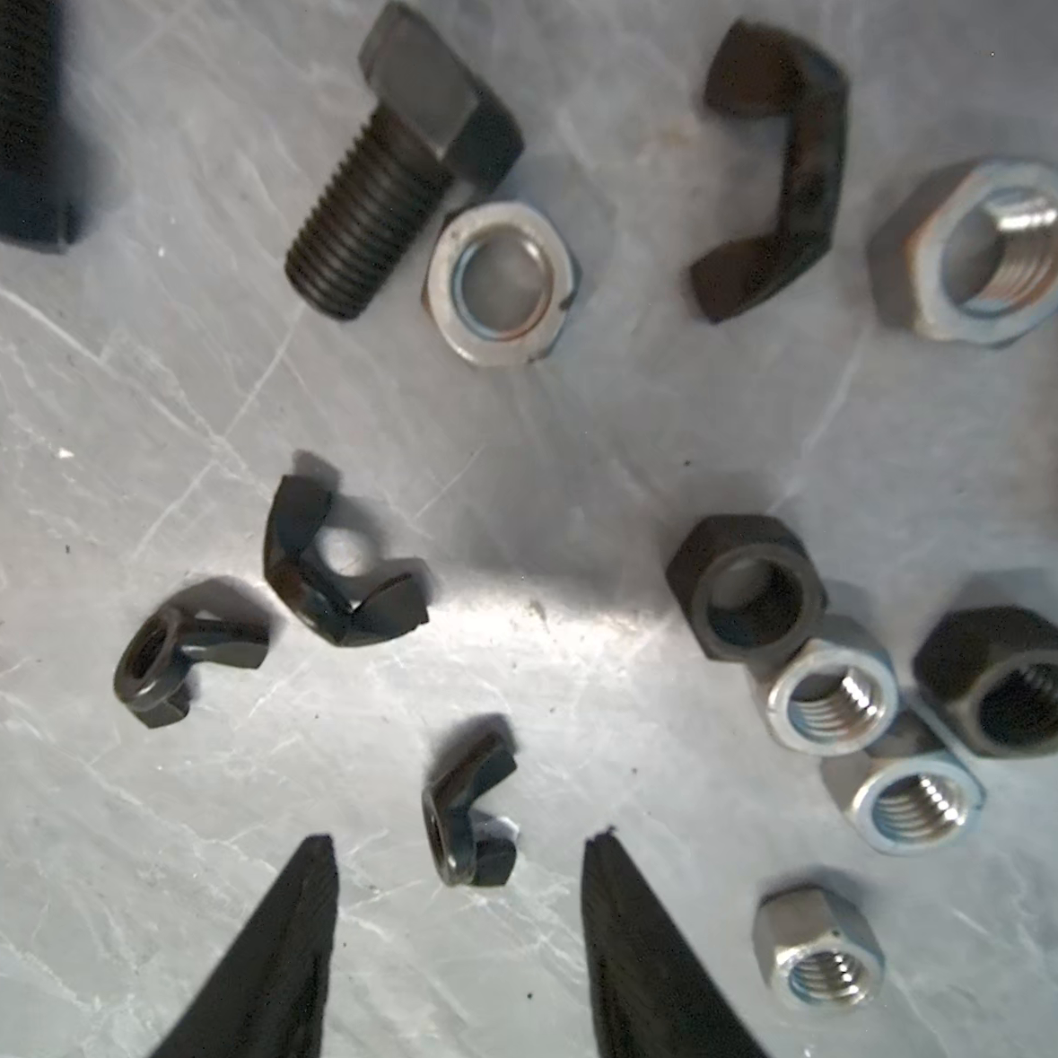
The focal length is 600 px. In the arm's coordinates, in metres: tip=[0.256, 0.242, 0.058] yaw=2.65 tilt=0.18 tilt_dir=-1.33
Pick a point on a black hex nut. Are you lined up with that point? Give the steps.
Black hex nut: at (1008, 678)
Going straight down, the gripper lands at: (491, 698)
Offset right in the image ≈ 0.099 m
Offset up in the image ≈ 0.017 m
Image right, in the arm's axes = (cos(yaw), sin(yaw)) = (cos(2.65), sin(2.65)) = (-0.882, 0.472)
Image up, in the arm's axes = (-sin(yaw), cos(yaw)) = (-0.472, -0.882)
Move = offset right · image right + offset up · image up = 0.099 · (-0.882, 0.472) + 0.017 · (-0.472, -0.882) = (-0.095, 0.032) m
Target = tip + move = (0.256, 0.242) + (-0.095, 0.032) = (0.161, 0.274) m
Distance to move = √((-0.095)² + 0.032²) = 0.100 m
Lined up (within 0.02 m)? 0.100 ≥ 0.02, so no
